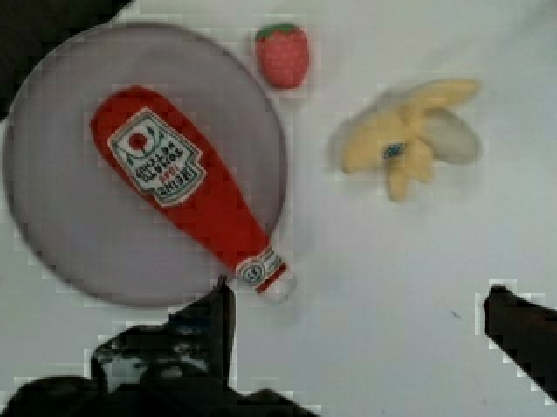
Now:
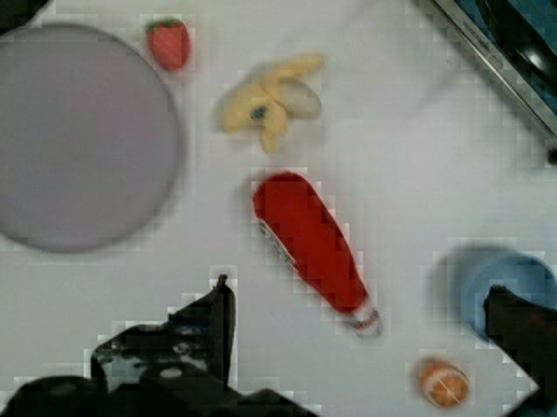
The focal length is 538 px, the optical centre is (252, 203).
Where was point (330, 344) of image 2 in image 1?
hidden
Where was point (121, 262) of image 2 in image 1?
out of view
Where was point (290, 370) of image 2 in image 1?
hidden
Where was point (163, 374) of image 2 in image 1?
on the gripper
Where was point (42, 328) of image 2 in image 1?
out of view
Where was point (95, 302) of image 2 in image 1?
out of view
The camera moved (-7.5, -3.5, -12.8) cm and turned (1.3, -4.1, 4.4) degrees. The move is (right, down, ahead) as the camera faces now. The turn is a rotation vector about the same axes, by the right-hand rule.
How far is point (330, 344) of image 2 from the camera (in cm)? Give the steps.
Match in image 1: hidden, so can't triangulate
Depth ≈ 58.1 cm
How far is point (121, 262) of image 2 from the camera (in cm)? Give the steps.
Match in image 1: out of view, so can't triangulate
Depth ≈ 58.2 cm
